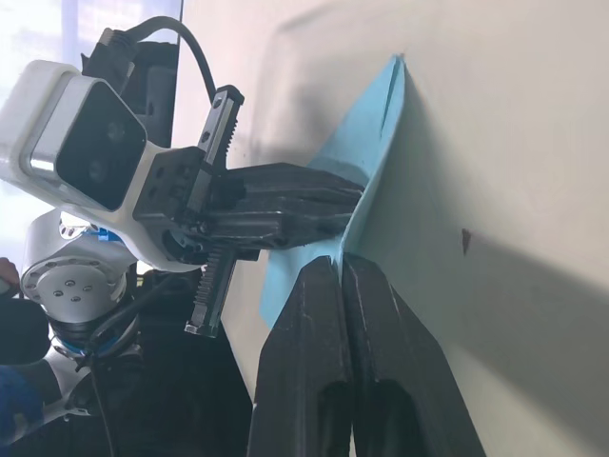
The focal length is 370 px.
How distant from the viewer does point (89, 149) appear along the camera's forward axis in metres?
0.132

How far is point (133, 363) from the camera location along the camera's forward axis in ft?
0.980

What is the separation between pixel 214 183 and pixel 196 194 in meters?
0.011

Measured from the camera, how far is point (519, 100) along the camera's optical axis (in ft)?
0.284

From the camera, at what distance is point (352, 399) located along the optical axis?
0.198ft

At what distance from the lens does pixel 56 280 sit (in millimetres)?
241

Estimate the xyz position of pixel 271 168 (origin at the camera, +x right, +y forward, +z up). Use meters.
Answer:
(-0.013, 0.151, 0.023)

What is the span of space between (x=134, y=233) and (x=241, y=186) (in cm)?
5.2

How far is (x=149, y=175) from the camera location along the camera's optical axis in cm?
16.4

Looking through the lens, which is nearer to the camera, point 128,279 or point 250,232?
point 250,232

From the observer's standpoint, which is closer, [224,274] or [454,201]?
[454,201]

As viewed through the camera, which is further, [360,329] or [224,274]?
[224,274]

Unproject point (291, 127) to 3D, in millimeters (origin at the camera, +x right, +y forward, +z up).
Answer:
(-7, 212, 56)

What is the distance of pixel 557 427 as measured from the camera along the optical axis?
0.079m

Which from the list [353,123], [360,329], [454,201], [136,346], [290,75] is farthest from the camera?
[136,346]

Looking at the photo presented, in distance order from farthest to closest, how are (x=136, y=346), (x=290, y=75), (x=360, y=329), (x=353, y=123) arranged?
(x=136, y=346), (x=290, y=75), (x=353, y=123), (x=360, y=329)

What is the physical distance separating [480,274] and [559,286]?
0.019 m

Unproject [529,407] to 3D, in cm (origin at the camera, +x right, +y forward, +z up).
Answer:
(5.1, 8.4, -4.1)

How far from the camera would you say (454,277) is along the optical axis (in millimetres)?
102

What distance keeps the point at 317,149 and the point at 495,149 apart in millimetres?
100

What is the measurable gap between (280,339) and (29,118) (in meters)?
0.117

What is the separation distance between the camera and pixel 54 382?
27.7 cm

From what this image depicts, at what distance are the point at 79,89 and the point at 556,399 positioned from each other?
166mm
